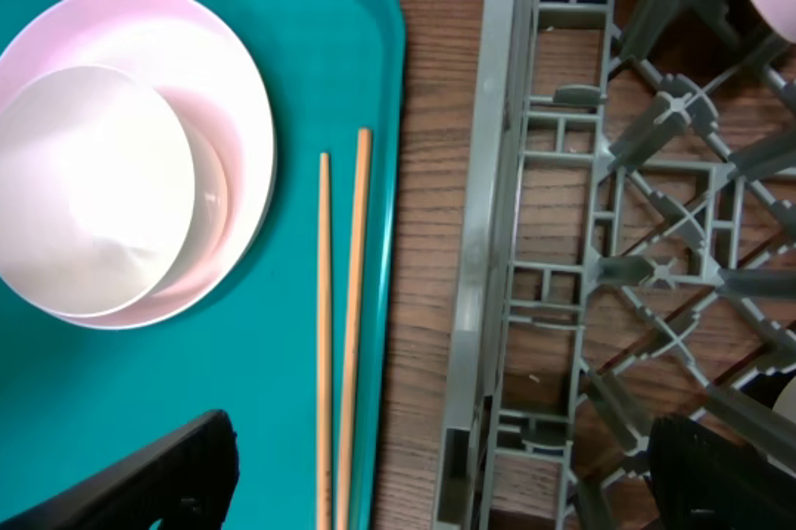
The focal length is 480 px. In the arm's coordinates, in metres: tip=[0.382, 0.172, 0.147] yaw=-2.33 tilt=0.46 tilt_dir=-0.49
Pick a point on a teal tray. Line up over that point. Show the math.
Teal tray: at (84, 392)
Going straight down, the gripper lands at: (464, 380)
Offset right in the image ≈ -0.231 m
Offset up in the image ≈ -0.039 m
Image right, in the arm's axes = (cos(yaw), sin(yaw)) = (cos(-2.33), sin(-2.33)) = (-0.688, -0.725)
Image up, in the arm's axes = (-sin(yaw), cos(yaw)) = (0.725, -0.688)
Move = offset right × image right + offset up × image up = -0.231 × (-0.688, -0.725) + (-0.039) × (0.725, -0.688) = (0.131, 0.194) m
Target = tip + move = (0.382, 0.172) + (0.131, 0.194) = (0.513, 0.366) m
Distance to move = √(0.131² + 0.194²) = 0.234 m
Lined up already (within 0.02 m)? 0.234 ≥ 0.02, so no
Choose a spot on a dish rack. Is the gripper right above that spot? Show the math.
Dish rack: at (736, 178)
Going straight down, the gripper lands at: (464, 380)
Offset right in the image ≈ 0.114 m
Offset up in the image ≈ 0.075 m
Image right, in the arm's axes = (cos(yaw), sin(yaw)) = (cos(-2.33), sin(-2.33)) = (-0.688, -0.725)
Image up, in the arm's axes = (-sin(yaw), cos(yaw)) = (0.725, -0.688)
Move = offset right × image right + offset up × image up = 0.114 × (-0.688, -0.725) + 0.075 × (0.725, -0.688) = (-0.024, -0.134) m
Target = tip + move = (0.382, 0.172) + (-0.024, -0.134) = (0.358, 0.038) m
Distance to move = √((-0.024)² + (-0.134)²) = 0.136 m
Lined up (within 0.02 m)? 0.136 ≥ 0.02, so no
